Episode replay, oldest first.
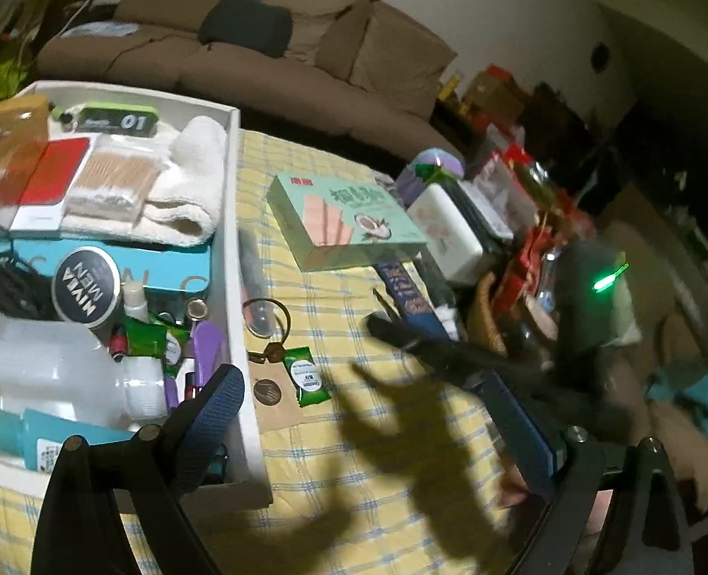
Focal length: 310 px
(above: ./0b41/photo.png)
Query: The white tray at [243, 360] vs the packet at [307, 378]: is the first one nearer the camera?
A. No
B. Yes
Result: B
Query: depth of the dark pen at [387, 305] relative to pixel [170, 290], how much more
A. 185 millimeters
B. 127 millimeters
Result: A
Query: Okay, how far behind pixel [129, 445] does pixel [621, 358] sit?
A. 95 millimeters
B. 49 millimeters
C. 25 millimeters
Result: B
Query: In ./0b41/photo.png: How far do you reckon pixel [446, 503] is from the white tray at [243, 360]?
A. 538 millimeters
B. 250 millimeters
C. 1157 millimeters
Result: B
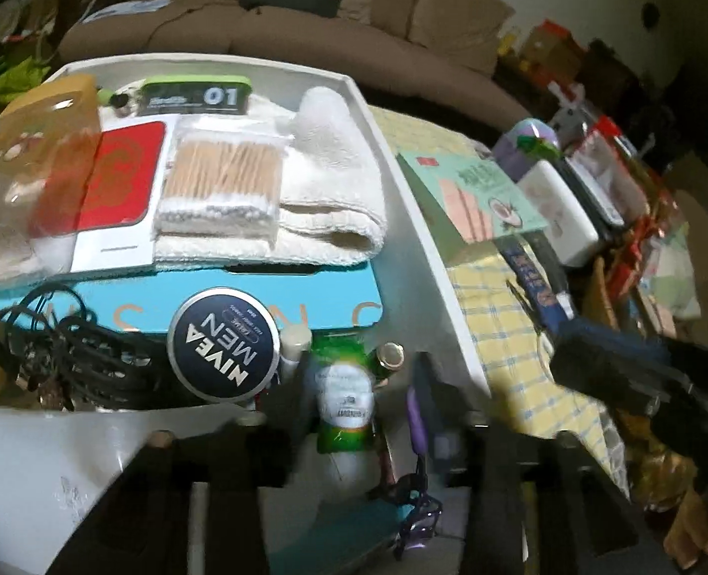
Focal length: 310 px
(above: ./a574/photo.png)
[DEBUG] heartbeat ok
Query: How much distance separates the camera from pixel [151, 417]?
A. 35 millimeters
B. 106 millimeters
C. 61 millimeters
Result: B
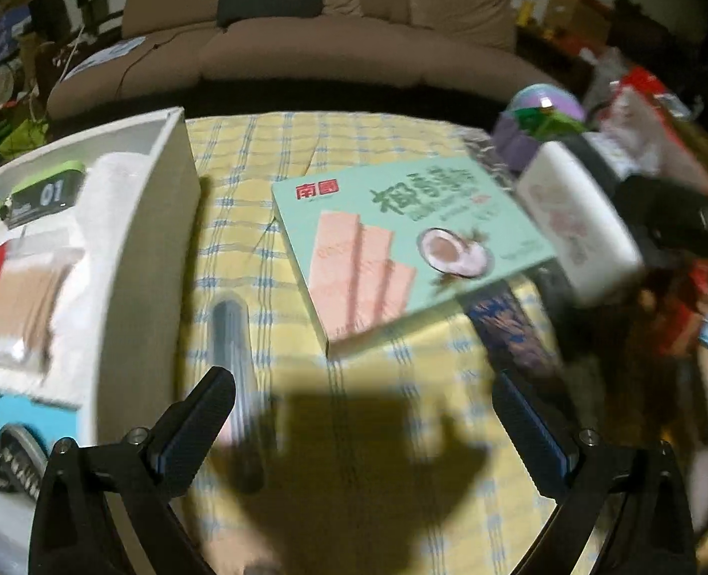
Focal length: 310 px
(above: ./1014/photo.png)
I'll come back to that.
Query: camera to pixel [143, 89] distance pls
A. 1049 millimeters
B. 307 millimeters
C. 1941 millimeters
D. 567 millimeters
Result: D
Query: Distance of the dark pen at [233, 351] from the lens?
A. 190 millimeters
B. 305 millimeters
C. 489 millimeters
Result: A
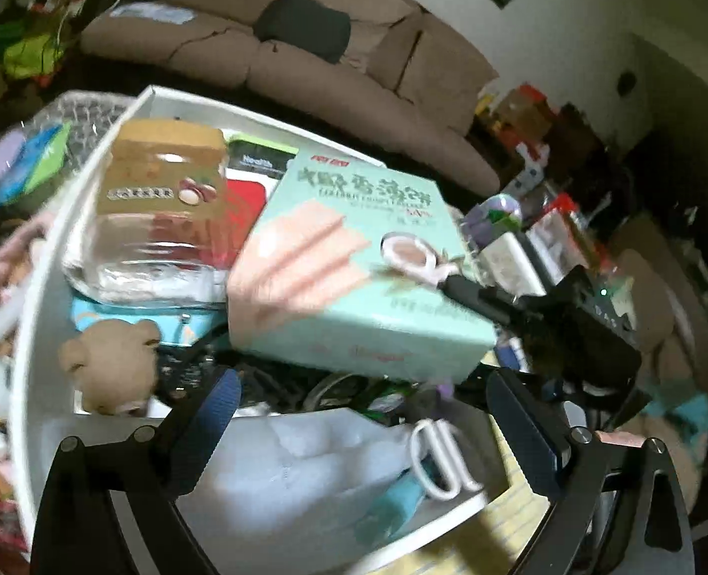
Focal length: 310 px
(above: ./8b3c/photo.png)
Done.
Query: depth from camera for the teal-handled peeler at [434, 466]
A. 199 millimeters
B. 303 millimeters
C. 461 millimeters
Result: A
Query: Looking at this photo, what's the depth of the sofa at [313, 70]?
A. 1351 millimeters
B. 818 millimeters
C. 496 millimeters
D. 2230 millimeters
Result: B
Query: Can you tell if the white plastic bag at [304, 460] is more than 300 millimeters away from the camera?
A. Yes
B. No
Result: B
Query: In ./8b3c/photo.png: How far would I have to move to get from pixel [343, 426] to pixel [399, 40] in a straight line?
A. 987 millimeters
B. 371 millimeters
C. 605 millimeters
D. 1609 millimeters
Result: D
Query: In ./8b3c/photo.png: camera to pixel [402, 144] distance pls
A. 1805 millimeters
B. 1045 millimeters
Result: B
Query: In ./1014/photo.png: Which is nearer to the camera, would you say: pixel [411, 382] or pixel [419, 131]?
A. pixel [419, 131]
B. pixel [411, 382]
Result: B
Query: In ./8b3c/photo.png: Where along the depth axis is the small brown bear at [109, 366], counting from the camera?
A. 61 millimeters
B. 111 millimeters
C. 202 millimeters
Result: B
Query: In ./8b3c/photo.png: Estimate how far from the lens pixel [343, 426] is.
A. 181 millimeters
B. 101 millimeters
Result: A
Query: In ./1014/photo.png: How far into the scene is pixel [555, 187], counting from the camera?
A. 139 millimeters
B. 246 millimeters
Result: B
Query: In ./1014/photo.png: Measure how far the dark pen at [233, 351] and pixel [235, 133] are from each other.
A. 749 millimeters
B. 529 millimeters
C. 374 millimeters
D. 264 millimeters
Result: D
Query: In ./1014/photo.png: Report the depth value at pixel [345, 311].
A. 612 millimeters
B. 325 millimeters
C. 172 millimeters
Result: C
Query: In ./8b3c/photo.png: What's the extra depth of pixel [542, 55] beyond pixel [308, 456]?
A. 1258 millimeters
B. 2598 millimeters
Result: A
